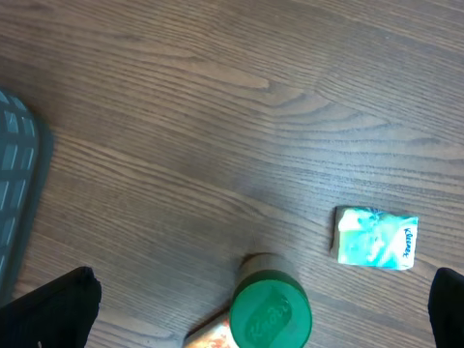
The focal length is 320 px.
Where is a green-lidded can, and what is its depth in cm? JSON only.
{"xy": [271, 315], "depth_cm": 23.9}
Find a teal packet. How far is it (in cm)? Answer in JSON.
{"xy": [376, 235], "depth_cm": 29.4}
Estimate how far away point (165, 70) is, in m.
0.33
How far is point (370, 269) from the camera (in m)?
0.32
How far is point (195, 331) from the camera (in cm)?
32.6
